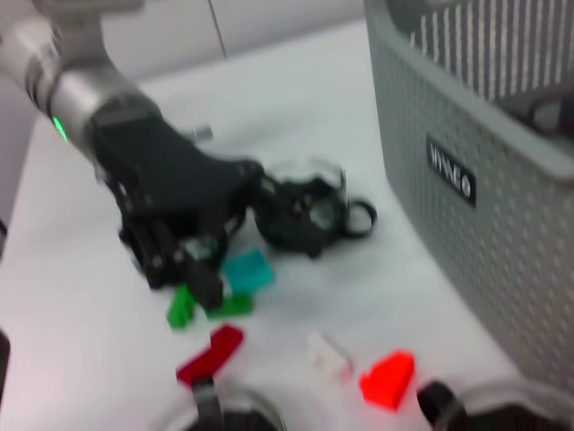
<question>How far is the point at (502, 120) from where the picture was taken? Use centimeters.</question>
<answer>23.1 cm</answer>
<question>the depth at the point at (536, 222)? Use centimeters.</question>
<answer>23.6 cm</answer>
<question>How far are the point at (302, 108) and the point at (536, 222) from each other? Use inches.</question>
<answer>15.5 in</answer>
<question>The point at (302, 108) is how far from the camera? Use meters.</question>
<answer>0.598 m</answer>
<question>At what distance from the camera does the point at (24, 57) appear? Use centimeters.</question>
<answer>36.4 cm</answer>
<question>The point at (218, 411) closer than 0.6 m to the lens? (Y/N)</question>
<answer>Y</answer>
